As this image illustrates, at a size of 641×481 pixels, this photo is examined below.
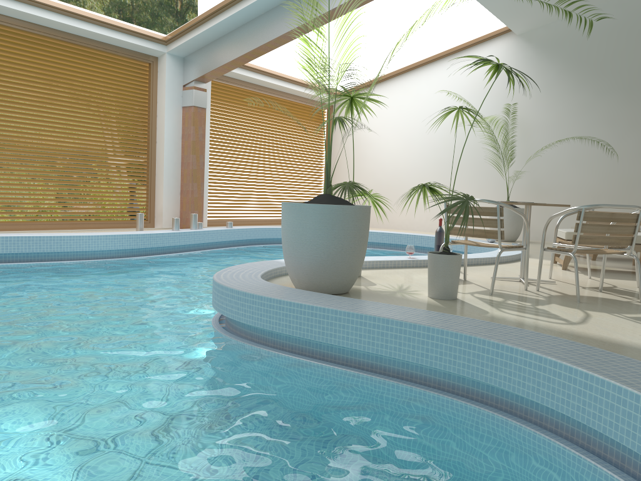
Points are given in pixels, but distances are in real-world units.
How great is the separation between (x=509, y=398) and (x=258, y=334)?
163 cm

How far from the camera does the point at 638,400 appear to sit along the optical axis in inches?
74.5

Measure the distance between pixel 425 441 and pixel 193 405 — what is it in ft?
3.37

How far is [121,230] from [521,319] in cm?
725

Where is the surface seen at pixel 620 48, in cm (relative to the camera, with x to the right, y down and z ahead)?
(552, -353, 1020)

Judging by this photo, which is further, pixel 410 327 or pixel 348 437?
pixel 410 327

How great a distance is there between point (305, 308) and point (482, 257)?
3799 mm

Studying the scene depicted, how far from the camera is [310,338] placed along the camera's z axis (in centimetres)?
319

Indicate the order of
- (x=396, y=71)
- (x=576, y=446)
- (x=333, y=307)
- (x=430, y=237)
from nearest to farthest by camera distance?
1. (x=576, y=446)
2. (x=333, y=307)
3. (x=430, y=237)
4. (x=396, y=71)

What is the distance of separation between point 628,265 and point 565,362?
565 cm

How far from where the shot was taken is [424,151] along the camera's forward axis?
41.4 feet

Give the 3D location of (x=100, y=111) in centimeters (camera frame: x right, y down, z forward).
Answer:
(-365, -213, 921)

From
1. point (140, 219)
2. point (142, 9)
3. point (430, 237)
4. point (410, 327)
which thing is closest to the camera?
point (410, 327)

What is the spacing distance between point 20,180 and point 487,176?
28.7 feet

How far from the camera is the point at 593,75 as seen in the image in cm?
1048

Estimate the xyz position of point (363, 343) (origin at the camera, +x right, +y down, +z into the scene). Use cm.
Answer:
(23, 56, 300)

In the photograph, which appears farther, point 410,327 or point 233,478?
point 410,327

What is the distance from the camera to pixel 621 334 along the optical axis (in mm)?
3108

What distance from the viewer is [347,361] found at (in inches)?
125

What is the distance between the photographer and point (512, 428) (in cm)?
239

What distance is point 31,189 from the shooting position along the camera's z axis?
839 centimetres

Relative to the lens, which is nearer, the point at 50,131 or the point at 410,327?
the point at 410,327

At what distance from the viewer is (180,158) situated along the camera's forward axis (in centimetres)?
1003
